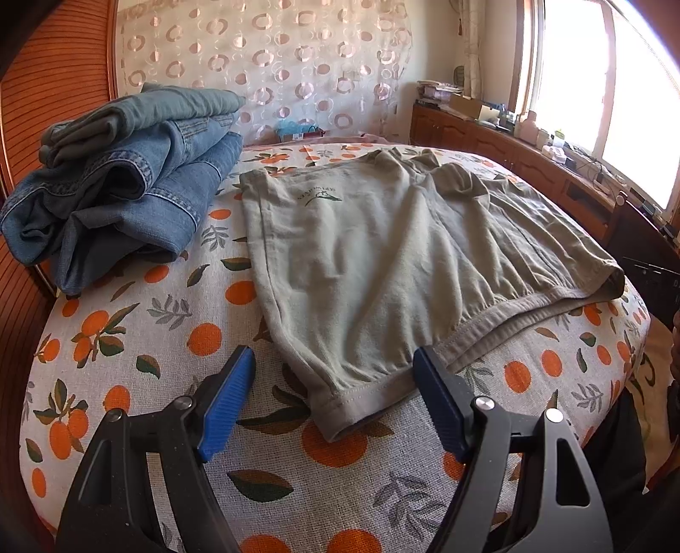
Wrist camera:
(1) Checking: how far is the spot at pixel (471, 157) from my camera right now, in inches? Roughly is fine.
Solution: It's about 17 inches away.
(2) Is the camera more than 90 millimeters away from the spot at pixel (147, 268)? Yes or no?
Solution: Yes.
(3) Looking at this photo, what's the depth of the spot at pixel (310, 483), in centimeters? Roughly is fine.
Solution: Somewhere near 8 centimeters.
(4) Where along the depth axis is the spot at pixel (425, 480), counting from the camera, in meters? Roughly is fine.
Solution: Around 0.08 meters.
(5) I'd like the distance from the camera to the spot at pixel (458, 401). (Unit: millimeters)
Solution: About 72 millimeters.
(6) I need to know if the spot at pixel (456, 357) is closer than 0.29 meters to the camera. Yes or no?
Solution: Yes.
